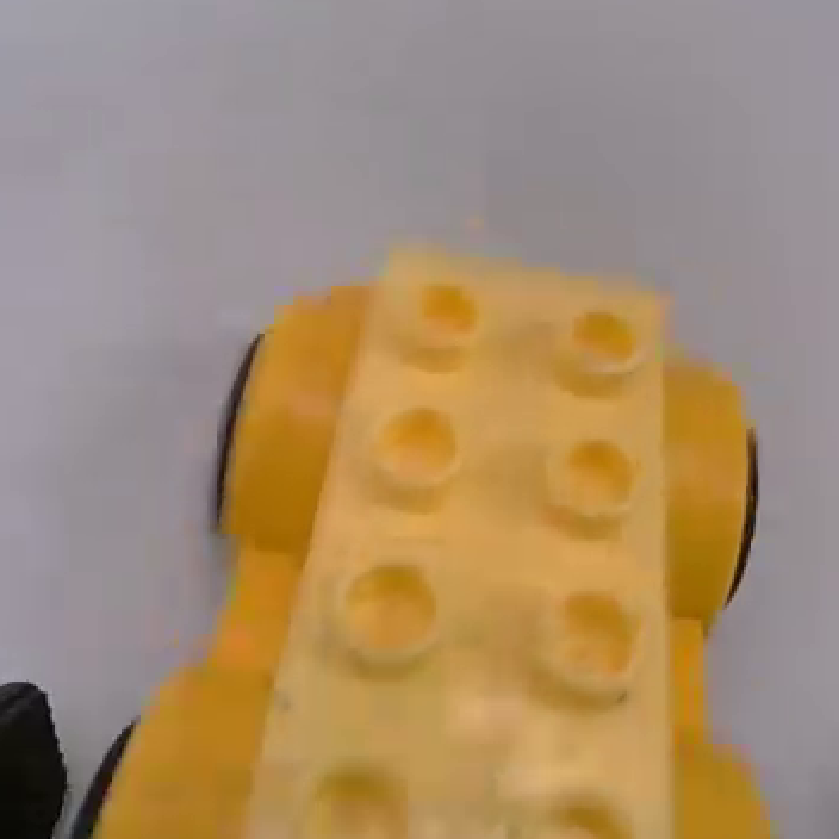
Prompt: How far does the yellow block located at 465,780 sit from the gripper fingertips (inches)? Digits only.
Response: 1.0

